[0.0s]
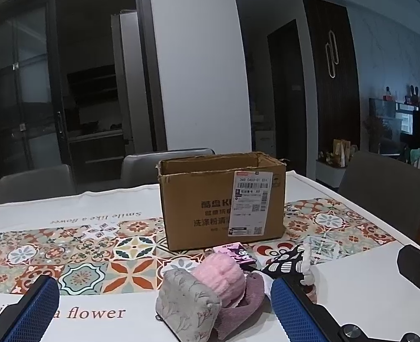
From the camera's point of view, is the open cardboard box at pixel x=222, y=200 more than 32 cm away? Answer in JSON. {"estimate": true}
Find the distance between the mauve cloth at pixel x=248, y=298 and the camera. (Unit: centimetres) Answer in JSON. {"estimate_cm": 28}
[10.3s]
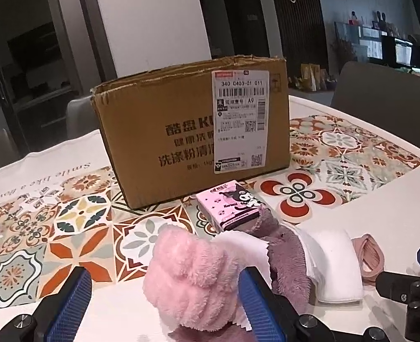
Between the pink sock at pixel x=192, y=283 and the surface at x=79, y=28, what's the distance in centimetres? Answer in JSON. {"estimate_cm": 166}
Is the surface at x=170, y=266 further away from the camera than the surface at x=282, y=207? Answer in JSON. {"estimate": false}
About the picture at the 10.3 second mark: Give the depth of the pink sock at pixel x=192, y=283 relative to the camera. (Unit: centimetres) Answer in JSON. {"estimate_cm": 13}
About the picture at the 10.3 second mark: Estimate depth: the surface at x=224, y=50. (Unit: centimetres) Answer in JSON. {"estimate_cm": 352}
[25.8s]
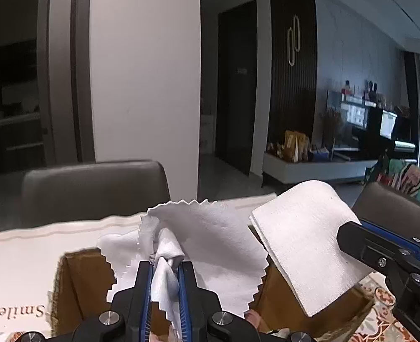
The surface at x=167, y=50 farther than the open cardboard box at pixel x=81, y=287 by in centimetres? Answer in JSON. {"estimate_cm": 103}
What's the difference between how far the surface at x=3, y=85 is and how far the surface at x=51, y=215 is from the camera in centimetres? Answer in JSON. {"estimate_cm": 185}
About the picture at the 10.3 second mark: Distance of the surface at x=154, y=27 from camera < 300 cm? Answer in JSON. {"estimate": true}
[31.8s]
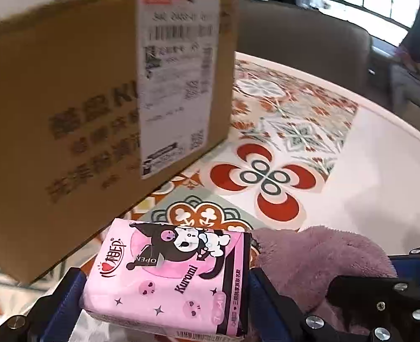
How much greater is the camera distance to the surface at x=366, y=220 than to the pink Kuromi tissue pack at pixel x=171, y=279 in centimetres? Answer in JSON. {"estimate_cm": 9}
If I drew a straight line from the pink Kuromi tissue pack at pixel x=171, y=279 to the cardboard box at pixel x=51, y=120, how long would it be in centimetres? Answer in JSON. {"estimate_cm": 9}
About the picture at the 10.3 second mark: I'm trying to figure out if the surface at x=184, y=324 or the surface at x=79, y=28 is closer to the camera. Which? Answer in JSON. {"estimate": "surface at x=184, y=324"}
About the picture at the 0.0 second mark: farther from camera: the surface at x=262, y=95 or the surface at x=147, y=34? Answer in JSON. {"estimate": "surface at x=262, y=95"}
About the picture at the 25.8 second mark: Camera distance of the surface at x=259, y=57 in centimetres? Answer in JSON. {"estimate_cm": 253}
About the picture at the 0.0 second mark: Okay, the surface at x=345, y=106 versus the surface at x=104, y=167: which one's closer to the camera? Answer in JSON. {"estimate": "surface at x=345, y=106"}
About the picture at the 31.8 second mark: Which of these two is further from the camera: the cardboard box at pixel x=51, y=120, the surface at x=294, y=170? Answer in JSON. {"estimate": "surface at x=294, y=170"}
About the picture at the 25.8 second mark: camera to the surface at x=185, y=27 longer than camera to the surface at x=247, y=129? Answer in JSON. {"estimate": false}
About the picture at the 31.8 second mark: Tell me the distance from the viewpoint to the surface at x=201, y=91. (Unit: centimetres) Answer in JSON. {"estimate_cm": 19}
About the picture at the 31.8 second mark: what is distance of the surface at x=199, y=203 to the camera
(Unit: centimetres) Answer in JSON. {"estimate_cm": 19}
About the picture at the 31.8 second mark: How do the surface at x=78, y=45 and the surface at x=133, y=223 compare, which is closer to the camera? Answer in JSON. {"estimate": "surface at x=78, y=45"}
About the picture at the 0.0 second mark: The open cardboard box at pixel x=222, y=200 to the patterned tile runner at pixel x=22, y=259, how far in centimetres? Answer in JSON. {"estimate_cm": 44}
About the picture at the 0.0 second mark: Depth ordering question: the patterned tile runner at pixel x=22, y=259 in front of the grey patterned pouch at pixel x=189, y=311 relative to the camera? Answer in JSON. {"estimate": false}
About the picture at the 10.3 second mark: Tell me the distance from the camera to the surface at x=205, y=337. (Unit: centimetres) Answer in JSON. {"estimate_cm": 15}
